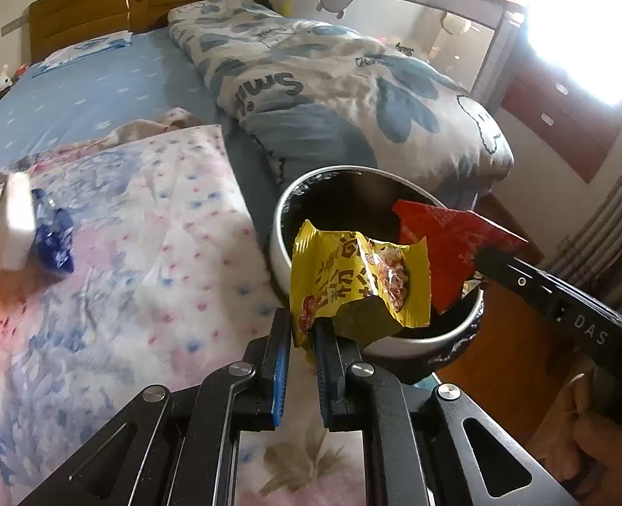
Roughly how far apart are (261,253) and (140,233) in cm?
11.4

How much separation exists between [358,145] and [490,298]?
112.6 centimetres

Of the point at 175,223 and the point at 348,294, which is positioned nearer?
the point at 348,294

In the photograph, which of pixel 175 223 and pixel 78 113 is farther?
pixel 78 113

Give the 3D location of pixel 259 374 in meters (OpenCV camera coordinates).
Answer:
(-0.015, 0.037, 0.079)

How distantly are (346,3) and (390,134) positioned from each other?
1094 millimetres

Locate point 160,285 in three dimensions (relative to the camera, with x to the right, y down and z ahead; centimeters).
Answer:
(-11.5, 2.6, 19.5)

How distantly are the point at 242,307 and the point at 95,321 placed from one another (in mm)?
118

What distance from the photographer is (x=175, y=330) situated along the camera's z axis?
176mm

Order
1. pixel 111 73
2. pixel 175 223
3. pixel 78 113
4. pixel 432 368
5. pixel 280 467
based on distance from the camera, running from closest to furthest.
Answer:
pixel 280 467, pixel 432 368, pixel 175 223, pixel 78 113, pixel 111 73

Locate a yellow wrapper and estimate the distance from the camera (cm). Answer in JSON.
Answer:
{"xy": [358, 283], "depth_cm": 9.8}

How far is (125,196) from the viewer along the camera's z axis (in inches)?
9.66

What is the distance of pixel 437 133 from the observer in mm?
383

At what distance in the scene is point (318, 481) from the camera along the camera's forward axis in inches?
5.07

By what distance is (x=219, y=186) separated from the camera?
0.908 ft

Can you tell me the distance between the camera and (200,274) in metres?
0.209

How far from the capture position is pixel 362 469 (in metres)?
0.136

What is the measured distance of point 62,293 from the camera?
16.7 centimetres
